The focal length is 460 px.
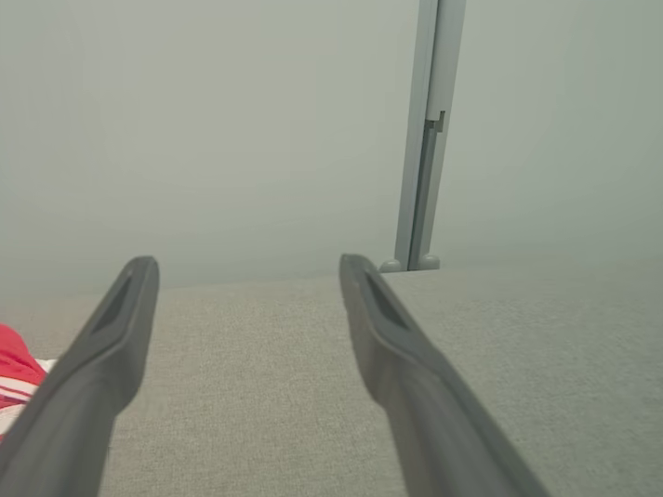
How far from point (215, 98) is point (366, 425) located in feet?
1.731

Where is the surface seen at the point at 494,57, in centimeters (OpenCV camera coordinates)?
(25.7, -30.7, 76.1)

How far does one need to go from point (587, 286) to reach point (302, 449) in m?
0.384

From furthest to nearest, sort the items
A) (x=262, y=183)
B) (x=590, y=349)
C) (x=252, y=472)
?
(x=262, y=183) → (x=590, y=349) → (x=252, y=472)

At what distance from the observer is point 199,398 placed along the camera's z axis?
13.09 inches

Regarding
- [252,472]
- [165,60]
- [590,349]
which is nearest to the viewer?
[252,472]

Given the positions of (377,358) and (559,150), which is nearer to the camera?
(377,358)

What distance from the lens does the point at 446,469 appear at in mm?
64

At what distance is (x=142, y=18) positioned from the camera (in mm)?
592

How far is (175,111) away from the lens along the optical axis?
65.5cm

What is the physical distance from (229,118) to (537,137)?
53.1 centimetres

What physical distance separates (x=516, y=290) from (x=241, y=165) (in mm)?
431

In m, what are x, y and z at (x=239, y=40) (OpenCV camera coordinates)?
(-0.132, -0.304, 0.641)

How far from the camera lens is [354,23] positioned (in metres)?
0.678

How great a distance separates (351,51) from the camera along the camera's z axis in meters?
0.694

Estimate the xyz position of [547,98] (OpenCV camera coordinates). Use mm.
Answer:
(356, -251, 809)

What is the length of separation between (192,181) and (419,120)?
0.385 metres

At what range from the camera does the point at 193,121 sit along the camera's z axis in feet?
2.193

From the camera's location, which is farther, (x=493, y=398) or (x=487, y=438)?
(x=493, y=398)

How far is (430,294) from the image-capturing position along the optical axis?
0.501 meters

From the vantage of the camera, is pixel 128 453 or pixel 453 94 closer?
pixel 128 453

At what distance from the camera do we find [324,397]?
34.3 cm

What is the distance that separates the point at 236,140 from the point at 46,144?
289 millimetres
